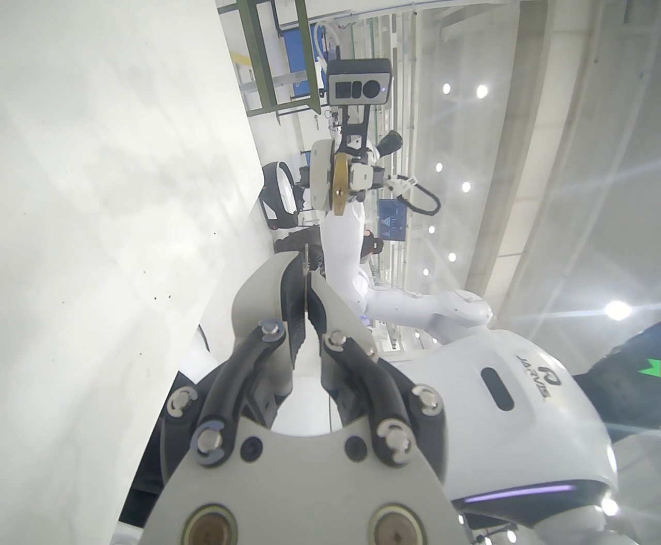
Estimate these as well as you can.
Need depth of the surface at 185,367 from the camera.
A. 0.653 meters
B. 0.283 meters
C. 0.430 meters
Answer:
A
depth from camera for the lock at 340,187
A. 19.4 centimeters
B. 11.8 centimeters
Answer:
A
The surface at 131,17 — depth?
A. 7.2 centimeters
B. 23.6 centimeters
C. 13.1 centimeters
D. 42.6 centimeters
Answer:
B
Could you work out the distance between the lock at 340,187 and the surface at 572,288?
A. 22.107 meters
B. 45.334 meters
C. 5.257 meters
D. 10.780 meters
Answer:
C
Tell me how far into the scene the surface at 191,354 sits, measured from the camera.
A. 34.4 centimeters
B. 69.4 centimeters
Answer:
B
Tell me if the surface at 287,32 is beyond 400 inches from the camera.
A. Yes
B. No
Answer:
B
